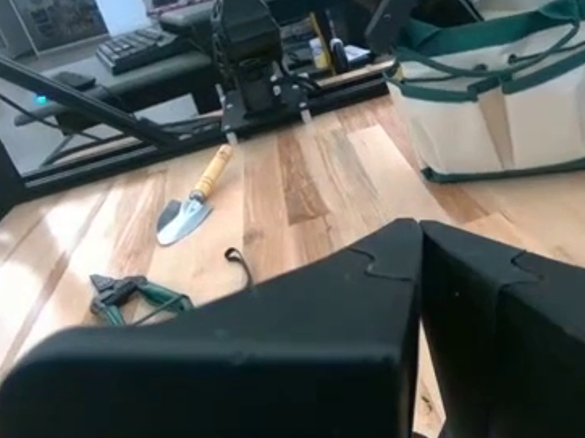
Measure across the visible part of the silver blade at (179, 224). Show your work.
Physical size: about 5.7 cm
Edge pixels: (161, 243), (201, 203)
Apparent size = sqrt((201 - 161)^2 + (243 - 203)^2) = 57 px
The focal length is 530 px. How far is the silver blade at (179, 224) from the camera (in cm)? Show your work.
Depth = focal length * physical size / apparent size = 530 * 5.7 / 57 = 53.0 cm
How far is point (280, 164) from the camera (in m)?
0.619
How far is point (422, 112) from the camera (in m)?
0.450
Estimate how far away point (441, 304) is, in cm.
8.1
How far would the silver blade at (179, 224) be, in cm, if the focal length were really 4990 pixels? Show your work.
Depth = focal length * physical size / apparent size = 4990 * 5.7 / 57 = 499.0 cm
